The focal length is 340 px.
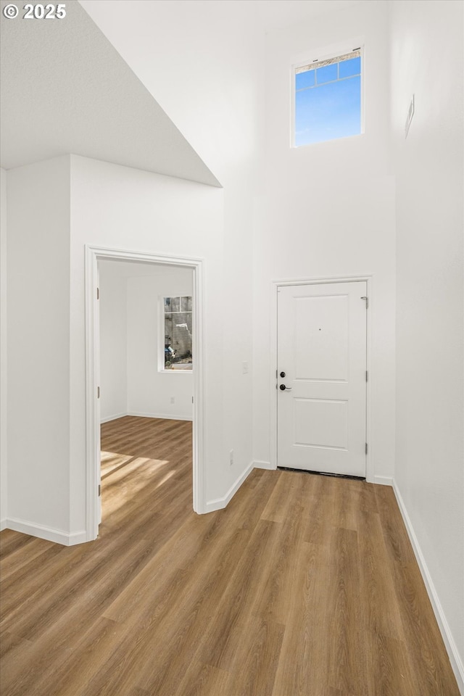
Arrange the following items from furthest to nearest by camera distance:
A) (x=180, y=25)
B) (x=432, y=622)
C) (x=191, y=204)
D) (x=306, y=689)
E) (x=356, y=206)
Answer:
(x=356, y=206) → (x=191, y=204) → (x=180, y=25) → (x=432, y=622) → (x=306, y=689)

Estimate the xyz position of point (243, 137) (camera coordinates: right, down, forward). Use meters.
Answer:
(0.11, -1.98, 3.22)

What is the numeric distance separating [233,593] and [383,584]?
2.84ft

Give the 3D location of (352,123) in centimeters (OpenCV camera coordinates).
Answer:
(133, -248, 379)

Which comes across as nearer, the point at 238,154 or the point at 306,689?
the point at 306,689

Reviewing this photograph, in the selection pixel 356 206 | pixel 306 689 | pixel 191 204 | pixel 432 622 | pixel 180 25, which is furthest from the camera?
pixel 356 206

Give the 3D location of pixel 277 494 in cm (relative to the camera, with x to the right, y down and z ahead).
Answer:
(42, 135, 314)

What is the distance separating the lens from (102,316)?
20.0 feet

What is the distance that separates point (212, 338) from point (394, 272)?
6.20 feet

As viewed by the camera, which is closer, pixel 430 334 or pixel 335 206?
pixel 430 334

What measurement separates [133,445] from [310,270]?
3.24 metres

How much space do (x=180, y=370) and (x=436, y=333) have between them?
5151 mm

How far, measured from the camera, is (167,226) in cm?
265

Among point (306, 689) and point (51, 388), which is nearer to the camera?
point (306, 689)

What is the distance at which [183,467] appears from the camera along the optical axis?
153 inches

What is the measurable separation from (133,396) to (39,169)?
16.0 ft

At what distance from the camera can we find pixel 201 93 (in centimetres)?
234

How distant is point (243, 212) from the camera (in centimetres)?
340

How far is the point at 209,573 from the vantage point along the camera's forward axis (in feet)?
6.87

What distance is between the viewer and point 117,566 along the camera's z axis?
2.16 m

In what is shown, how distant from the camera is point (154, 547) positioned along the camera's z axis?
7.77 ft

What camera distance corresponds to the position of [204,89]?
2.38 meters

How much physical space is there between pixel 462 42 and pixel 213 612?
2.83 meters
